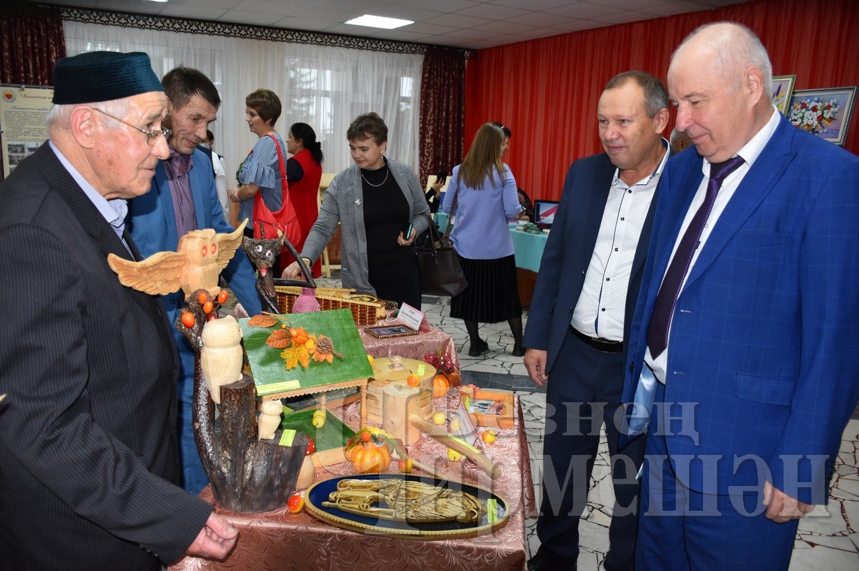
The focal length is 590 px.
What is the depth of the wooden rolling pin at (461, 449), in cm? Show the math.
Opposite edges: (410, 415), (499, 473)
Physical span ≈ 28.5 cm
Apparent span = sqrt((499 - 410)^2 + (473 - 415)^2) = 106 px
Depth = focal length * physical span / apparent span = 590 * 28.5 / 106 = 158.6 cm
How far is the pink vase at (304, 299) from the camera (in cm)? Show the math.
Opposite edges: (292, 308), (320, 308)
Physical span ≈ 10.6 cm
Apparent span = 320 - 292 = 28 px
Depth = focal length * physical span / apparent span = 590 * 10.6 / 28 = 223.4 cm
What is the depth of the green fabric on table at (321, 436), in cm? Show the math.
Opposite edges: (289, 412), (343, 447)
Physical span ≈ 18.7 cm
Apparent span = sqrt((343 - 289)^2 + (447 - 412)^2) = 64 px
Depth = focal length * physical span / apparent span = 590 * 18.7 / 64 = 172.4 cm
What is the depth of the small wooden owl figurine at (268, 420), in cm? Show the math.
Opposite edges: (272, 400), (267, 439)
Physical span ≈ 9.0 cm
Apparent span = sqrt((272 - 267)^2 + (439 - 400)^2) = 39 px
Depth = focal length * physical span / apparent span = 590 * 9.0 / 39 = 136.2 cm
